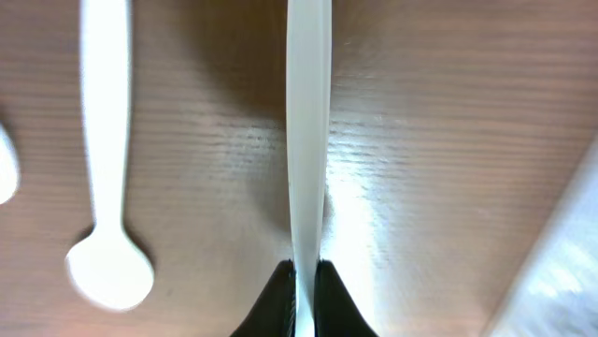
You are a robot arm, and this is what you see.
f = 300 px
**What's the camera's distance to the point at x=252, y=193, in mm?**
118

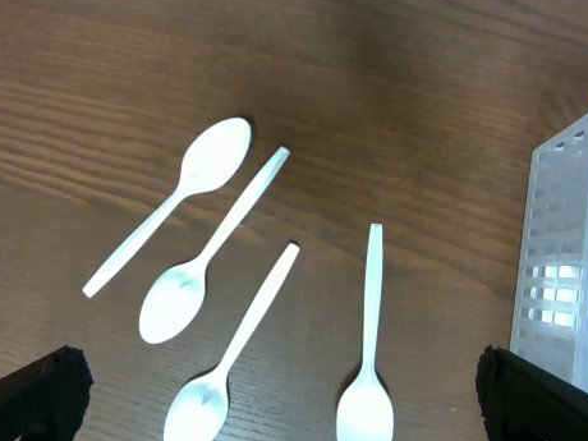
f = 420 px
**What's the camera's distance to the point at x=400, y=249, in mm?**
298

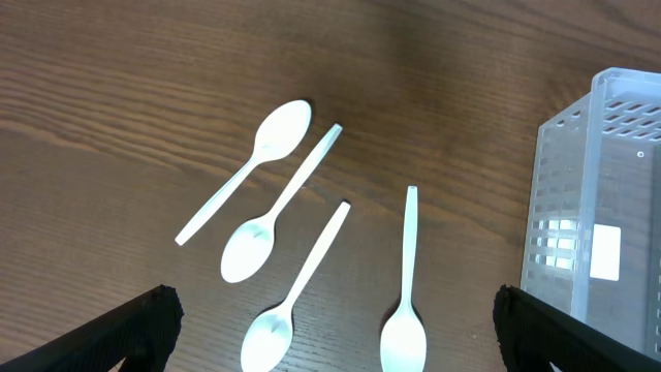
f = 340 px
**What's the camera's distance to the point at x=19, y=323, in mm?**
294

